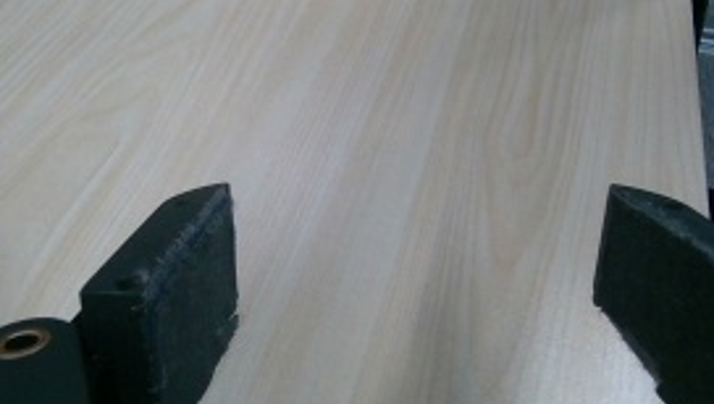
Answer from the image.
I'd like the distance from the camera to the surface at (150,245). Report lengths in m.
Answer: 0.080 m
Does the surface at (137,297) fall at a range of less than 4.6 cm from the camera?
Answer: No
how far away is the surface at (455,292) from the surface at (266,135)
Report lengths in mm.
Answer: 102 mm
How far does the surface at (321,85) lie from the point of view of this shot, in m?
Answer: 0.253 m
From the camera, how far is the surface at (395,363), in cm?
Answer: 17.8 cm
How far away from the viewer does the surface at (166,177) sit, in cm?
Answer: 22.5 cm
